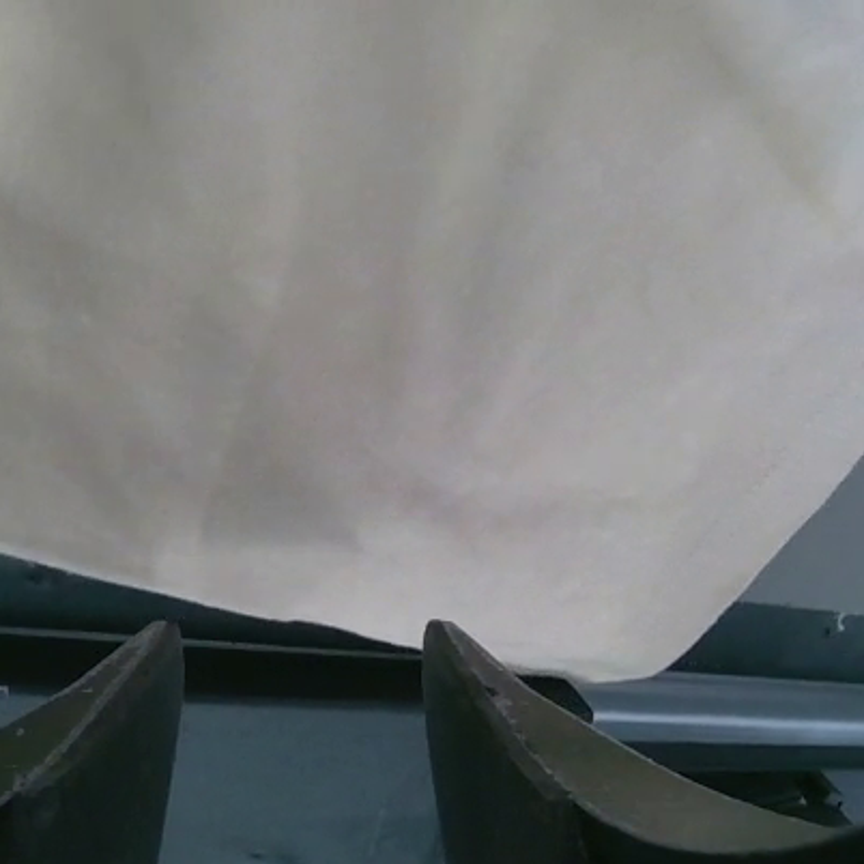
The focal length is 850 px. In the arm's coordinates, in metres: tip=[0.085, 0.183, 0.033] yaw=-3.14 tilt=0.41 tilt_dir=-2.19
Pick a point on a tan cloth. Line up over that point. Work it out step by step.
Tan cloth: at (368, 317)
Going straight down, the gripper lands at: (271, 558)
Error right in the image: about 0.018 m
Error up in the image: about 0.050 m
Image right, in the arm's axes = (cos(yaw), sin(yaw)) = (cos(-3.14), sin(-3.14)) = (-1.000, -0.002)
Image up, in the arm's axes = (-sin(yaw), cos(yaw)) = (0.002, -1.000)
Move = error right * image right + error up * image up = 0.018 * (-1.000, -0.002) + 0.050 * (0.002, -1.000) = (-0.018, -0.050) m
Target = tip + move = (0.085, 0.183) + (-0.018, -0.050) = (0.067, 0.133) m
Length of the move = sqrt((-0.018)^2 + (-0.050)^2) = 0.053 m
Lined up before moving (within 0.02 m)? 0.053 >= 0.02, so no
